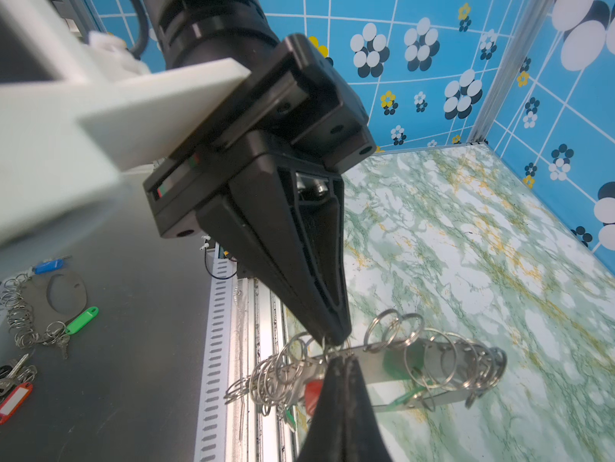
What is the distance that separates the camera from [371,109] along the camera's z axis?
75.2 cm

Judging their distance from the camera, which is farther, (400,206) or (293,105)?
(400,206)

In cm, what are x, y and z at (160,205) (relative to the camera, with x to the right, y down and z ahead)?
(-6.6, -1.1, 12.8)

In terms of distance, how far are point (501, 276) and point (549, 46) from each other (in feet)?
1.95

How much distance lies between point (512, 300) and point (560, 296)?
0.347 feet

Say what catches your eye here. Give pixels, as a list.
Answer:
- flat ring-edged keyring (369, 368)

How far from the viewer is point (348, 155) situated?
13.0 centimetres

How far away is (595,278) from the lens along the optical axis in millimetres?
484

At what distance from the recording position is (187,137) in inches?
4.42

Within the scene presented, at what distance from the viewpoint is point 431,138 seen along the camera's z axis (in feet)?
2.79

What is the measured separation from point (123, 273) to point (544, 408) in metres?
0.77

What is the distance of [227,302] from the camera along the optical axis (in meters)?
0.51

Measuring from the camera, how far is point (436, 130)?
831mm

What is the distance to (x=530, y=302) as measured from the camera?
46.5 centimetres

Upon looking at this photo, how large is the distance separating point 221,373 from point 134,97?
17.77 inches

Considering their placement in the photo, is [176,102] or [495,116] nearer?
[176,102]

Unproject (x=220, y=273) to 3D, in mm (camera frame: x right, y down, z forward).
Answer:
(-168, 80, 548)

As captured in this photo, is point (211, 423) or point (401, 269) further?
point (401, 269)
